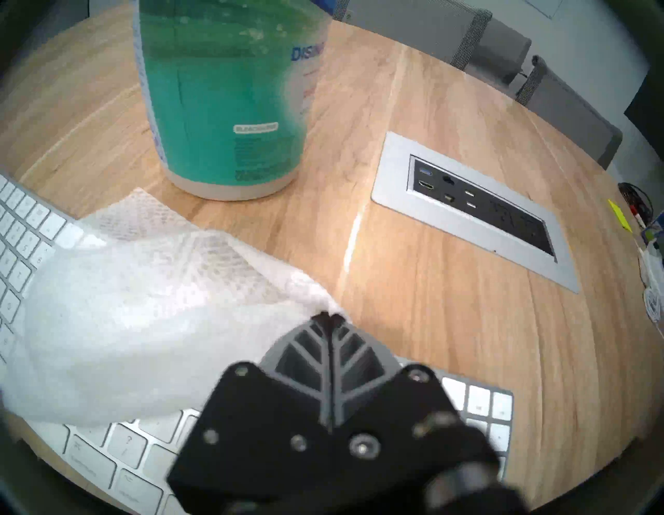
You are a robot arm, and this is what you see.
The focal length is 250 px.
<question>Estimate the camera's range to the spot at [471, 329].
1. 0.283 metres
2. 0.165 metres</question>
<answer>2. 0.165 metres</answer>
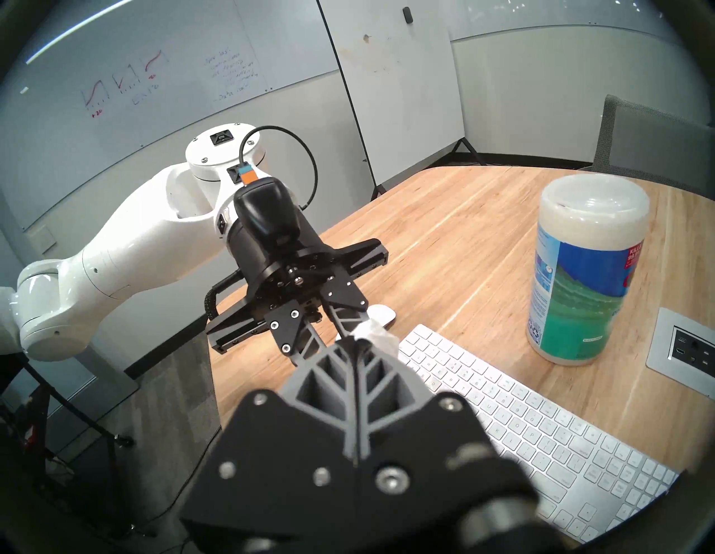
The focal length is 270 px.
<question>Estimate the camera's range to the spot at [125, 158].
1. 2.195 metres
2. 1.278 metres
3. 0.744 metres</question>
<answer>2. 1.278 metres</answer>
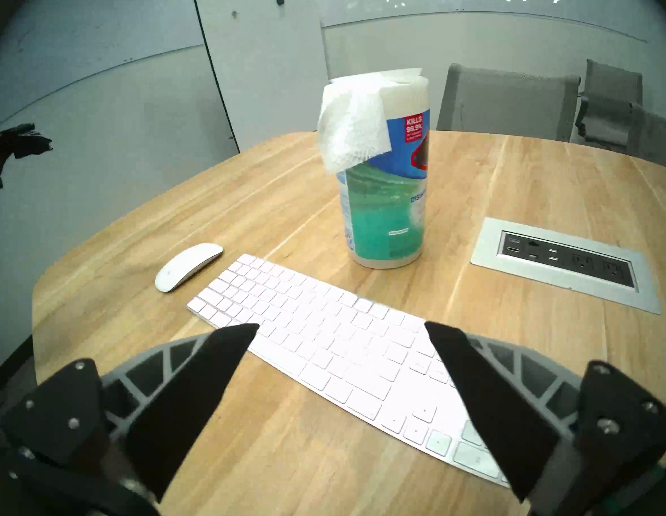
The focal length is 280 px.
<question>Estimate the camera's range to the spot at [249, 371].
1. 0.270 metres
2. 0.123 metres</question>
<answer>1. 0.270 metres</answer>
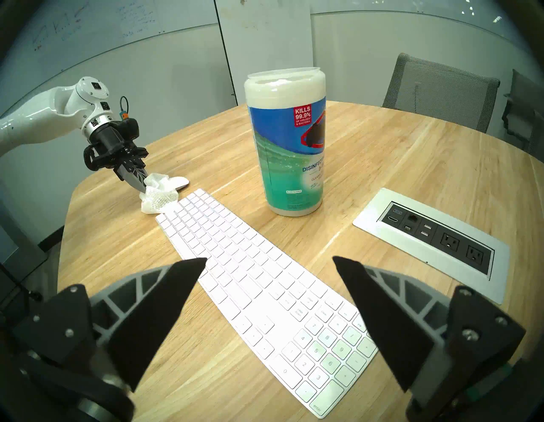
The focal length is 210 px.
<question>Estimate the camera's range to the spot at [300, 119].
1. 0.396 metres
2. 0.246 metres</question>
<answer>2. 0.246 metres</answer>
